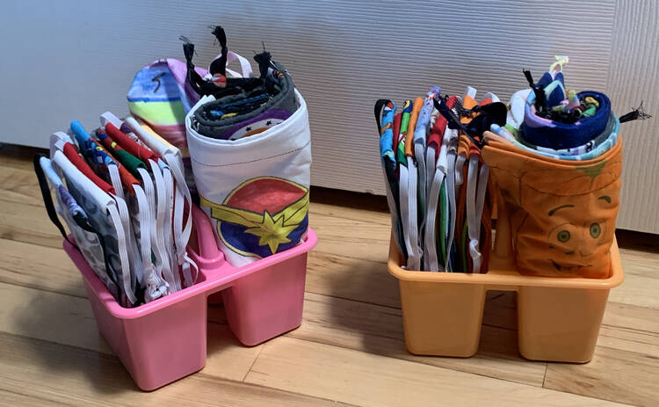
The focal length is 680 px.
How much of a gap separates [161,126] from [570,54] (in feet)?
2.14

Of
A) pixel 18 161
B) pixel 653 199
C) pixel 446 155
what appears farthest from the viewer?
pixel 18 161

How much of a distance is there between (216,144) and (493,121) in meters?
0.37

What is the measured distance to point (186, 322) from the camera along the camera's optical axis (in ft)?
3.17

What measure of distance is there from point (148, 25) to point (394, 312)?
2.29ft

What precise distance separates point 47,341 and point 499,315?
0.73 m

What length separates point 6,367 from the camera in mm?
1033

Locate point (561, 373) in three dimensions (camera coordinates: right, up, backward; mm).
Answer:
(340, -249, -1004)

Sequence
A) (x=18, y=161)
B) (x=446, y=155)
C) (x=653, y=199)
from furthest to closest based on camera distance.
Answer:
(x=18, y=161) → (x=653, y=199) → (x=446, y=155)

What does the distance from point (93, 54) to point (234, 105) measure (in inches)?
21.8

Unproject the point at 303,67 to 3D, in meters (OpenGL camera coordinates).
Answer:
(-0.05, 0.25, -1.24)

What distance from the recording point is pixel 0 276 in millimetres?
1225

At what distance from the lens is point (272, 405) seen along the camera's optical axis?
966 millimetres

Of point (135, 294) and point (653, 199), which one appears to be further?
point (653, 199)

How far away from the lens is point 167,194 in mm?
898

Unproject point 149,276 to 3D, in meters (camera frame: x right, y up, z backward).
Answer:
(-0.24, -0.10, -0.91)

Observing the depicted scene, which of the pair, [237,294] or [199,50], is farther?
[199,50]

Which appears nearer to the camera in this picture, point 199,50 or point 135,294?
point 135,294

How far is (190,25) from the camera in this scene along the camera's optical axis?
1.25 meters

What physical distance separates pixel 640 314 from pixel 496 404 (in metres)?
0.33

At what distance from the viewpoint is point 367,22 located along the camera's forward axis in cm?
116

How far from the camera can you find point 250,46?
125cm

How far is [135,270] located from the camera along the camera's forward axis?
3.01ft
